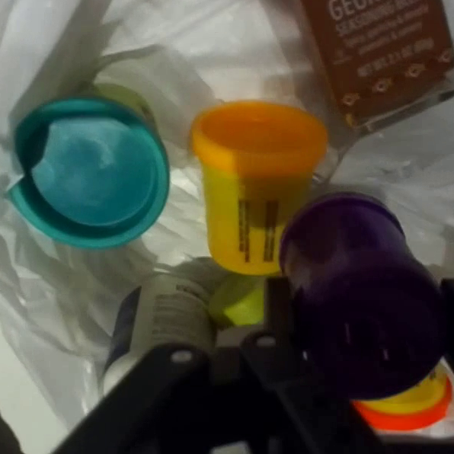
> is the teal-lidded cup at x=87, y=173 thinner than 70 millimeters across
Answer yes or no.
yes
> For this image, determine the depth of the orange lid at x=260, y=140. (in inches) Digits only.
7.7
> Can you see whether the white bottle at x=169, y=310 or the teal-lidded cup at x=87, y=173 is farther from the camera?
white bottle
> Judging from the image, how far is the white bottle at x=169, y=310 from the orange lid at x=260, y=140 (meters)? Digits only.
0.078
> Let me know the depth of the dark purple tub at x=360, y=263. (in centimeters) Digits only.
14.5
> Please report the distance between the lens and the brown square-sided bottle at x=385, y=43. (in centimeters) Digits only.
17.8
